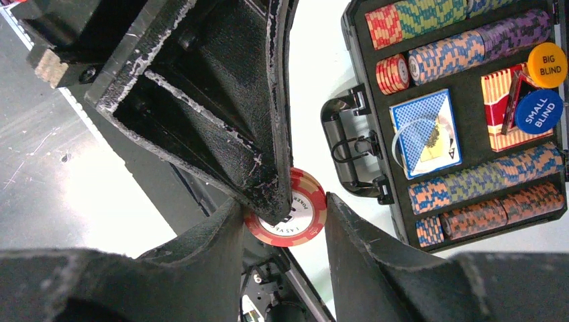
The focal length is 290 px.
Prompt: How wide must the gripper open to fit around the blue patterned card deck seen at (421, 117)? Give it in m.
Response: 0.068 m

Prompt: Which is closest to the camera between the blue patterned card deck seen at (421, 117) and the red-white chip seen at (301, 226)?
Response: the red-white chip

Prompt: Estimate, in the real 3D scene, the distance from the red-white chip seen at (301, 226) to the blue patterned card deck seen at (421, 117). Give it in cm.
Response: 28.5 cm

